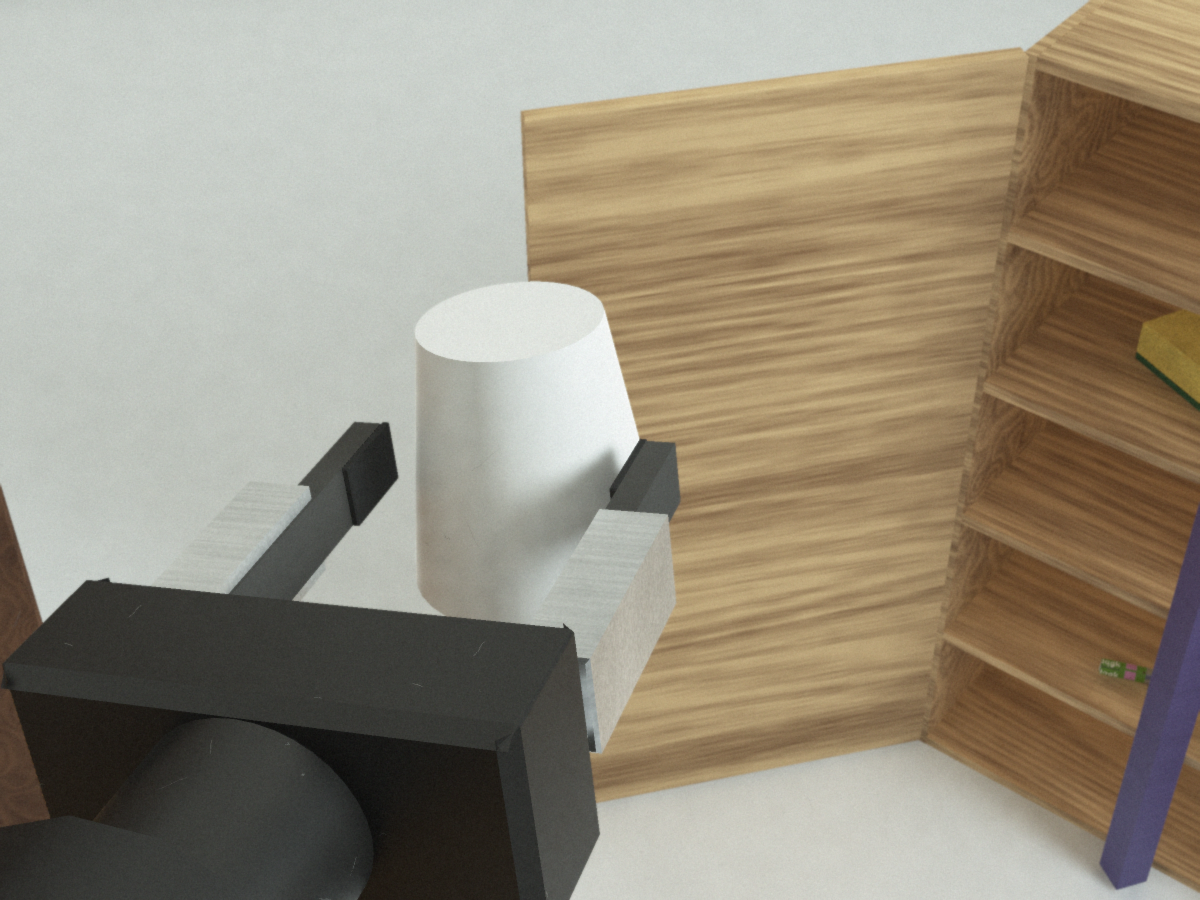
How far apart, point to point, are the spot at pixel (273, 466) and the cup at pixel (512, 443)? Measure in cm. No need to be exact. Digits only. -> 163
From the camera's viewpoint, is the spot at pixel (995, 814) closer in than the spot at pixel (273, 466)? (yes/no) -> Yes.
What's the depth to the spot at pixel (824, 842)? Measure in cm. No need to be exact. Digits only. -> 167
